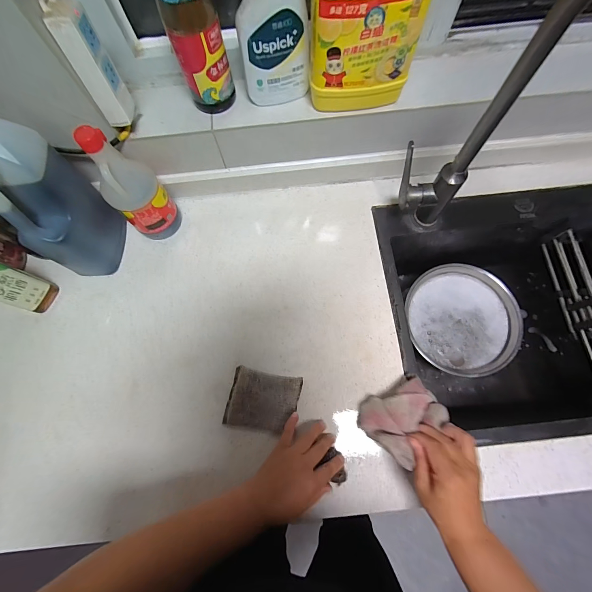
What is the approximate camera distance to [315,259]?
56.6cm

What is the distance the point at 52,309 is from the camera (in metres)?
0.568

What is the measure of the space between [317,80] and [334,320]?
37.5 centimetres

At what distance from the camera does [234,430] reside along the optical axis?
0.471 meters

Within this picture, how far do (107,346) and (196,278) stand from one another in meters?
0.195

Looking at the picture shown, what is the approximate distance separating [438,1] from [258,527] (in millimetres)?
785

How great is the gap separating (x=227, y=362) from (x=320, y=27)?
1.615 feet

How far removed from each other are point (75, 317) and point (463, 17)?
889 millimetres

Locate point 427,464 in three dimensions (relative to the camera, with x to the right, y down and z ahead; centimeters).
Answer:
(16.8, 21.6, 36.9)

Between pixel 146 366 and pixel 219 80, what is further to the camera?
pixel 146 366

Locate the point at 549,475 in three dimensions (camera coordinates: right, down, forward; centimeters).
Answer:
(40.0, 28.5, 45.4)

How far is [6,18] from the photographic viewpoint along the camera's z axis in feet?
1.100

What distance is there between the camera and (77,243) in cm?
48.3

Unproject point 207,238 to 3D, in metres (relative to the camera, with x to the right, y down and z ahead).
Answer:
(-0.173, -0.111, 0.583)

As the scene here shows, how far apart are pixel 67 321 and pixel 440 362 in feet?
2.523

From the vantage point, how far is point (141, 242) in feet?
1.942

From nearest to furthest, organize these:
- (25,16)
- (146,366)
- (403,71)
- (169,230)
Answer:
(25,16) → (403,71) → (146,366) → (169,230)

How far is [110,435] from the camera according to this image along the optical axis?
0.479 metres

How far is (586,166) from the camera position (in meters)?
0.622

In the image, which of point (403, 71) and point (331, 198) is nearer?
point (403, 71)

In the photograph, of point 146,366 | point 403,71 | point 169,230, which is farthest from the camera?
point 169,230

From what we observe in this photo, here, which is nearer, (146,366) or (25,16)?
(25,16)

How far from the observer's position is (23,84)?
39.6 centimetres
